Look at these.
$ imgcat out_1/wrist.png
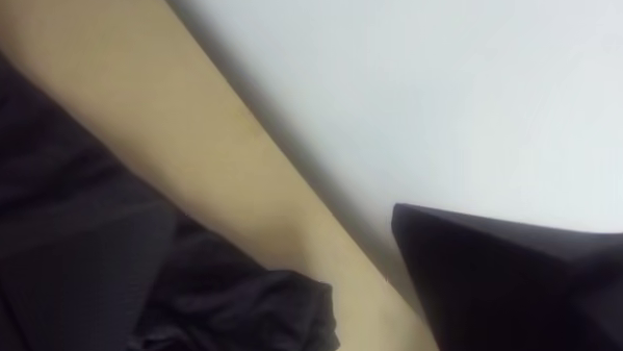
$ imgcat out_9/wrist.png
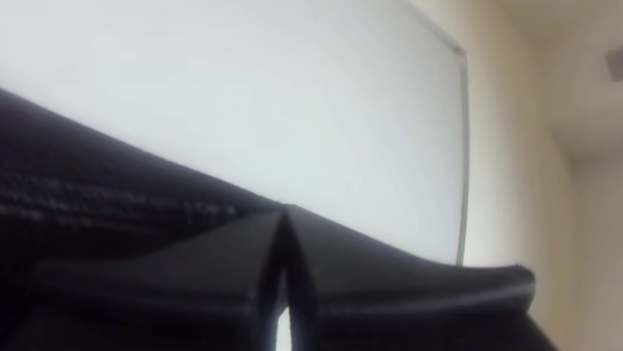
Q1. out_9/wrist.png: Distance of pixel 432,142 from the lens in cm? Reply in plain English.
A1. About 65 centimetres from the camera.

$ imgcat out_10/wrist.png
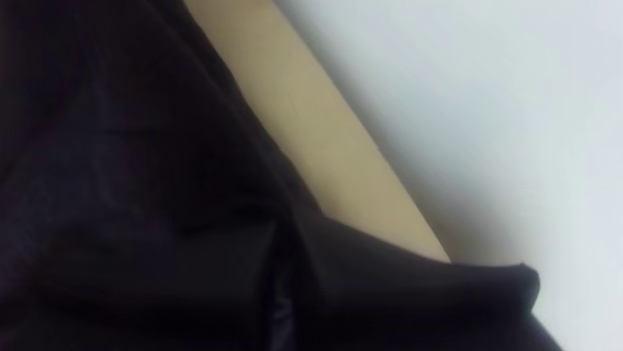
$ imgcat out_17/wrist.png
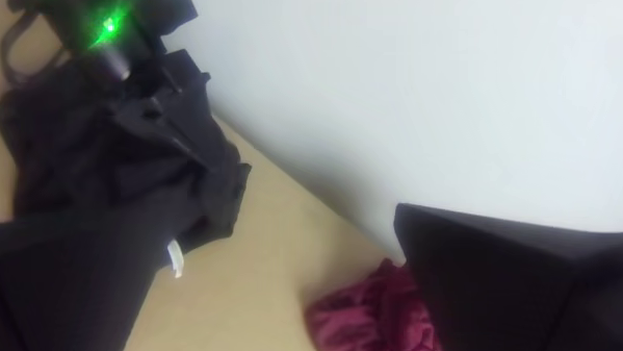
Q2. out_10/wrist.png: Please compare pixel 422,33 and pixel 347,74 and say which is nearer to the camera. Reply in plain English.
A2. Should be pixel 422,33.

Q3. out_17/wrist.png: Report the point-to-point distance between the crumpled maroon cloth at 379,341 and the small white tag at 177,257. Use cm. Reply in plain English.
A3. Straight line: 25 centimetres.

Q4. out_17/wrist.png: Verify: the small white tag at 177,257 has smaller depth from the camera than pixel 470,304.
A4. no

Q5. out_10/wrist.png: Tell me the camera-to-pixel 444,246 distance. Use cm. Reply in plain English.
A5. Maybe 45 centimetres.

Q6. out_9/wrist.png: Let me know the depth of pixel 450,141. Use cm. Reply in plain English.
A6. Pixel 450,141 sits about 69 centimetres away.

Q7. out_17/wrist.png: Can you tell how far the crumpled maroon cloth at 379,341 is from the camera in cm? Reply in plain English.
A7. The depth is 39 centimetres.

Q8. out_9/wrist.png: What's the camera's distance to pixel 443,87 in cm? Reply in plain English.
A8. Pixel 443,87 sits about 71 centimetres away.

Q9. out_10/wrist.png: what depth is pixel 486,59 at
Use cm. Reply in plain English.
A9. Estimated at 31 centimetres.

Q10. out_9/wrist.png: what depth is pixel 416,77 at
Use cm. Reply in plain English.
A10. It's 65 centimetres away.

